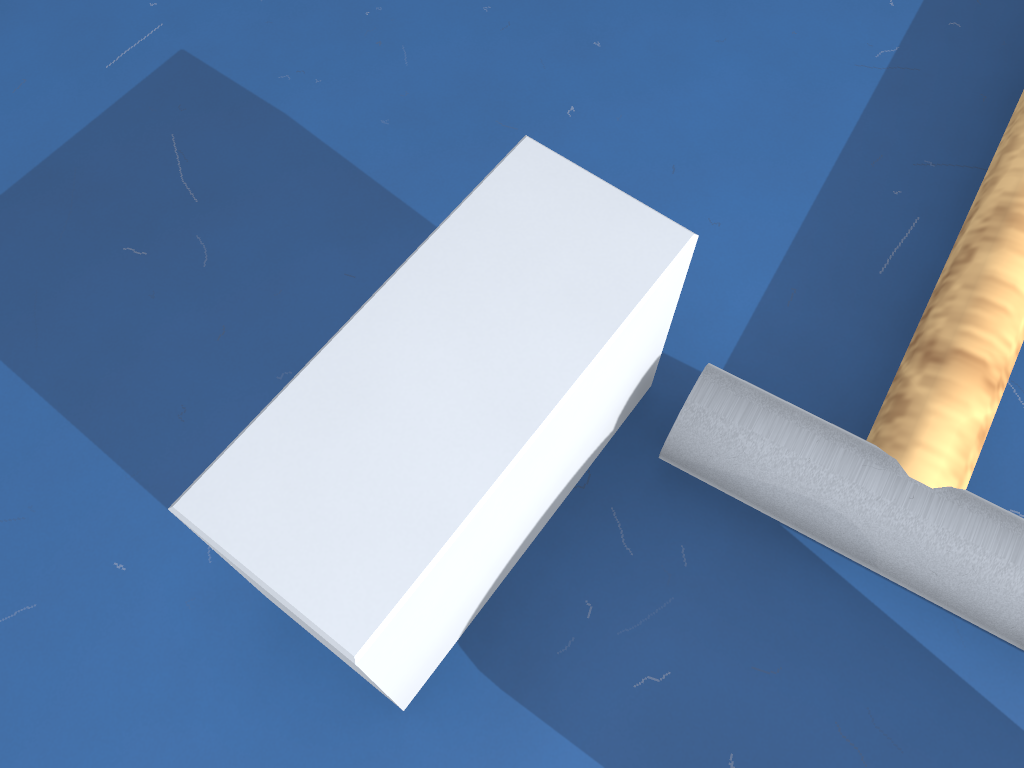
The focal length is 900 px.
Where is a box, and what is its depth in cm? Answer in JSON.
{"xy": [448, 416], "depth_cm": 16.2}
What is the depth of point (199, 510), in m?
0.154
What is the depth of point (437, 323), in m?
0.170
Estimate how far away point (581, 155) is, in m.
0.278
